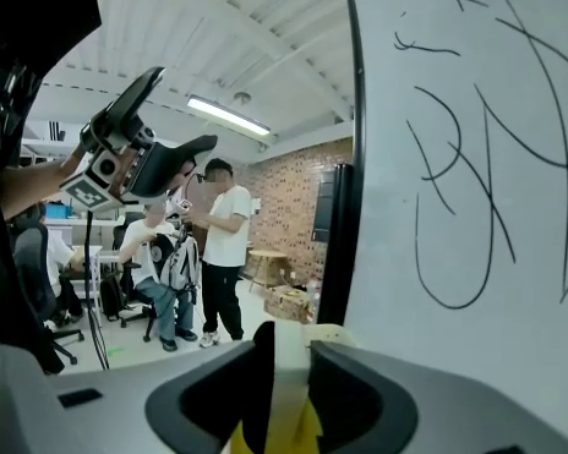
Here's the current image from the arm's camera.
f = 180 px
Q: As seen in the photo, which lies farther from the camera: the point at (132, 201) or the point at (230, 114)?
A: The point at (230, 114).
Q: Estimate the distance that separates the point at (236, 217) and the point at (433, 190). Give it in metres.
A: 1.226 meters.
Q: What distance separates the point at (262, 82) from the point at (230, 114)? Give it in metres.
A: 0.563 meters.
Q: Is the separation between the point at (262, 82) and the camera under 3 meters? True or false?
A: True.
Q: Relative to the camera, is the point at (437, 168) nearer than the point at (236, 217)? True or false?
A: True.
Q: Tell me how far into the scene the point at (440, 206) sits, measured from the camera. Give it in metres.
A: 0.086 meters.
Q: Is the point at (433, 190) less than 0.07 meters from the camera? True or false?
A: False.
